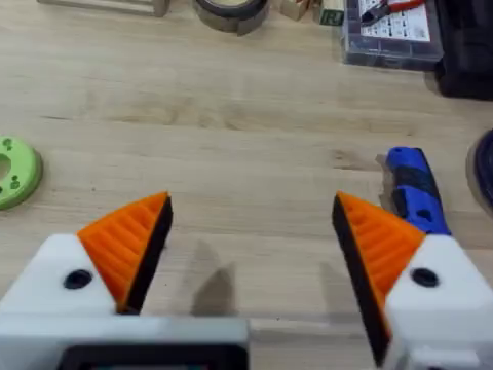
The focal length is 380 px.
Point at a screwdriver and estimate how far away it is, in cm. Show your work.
Location: (414, 190)
Endpoints: (393, 199), (436, 187)
Span in pixels = √((436 − 393)² + (199 − 187)²) = 45 px
Real span ≈ 4.8 cm
Distance from the camera = focal length × real span ÷ span in pixels = 380 × 4.8 ÷ 45 = 40.5 cm
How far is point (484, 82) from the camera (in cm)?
48.5
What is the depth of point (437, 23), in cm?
52.3
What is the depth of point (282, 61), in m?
0.53
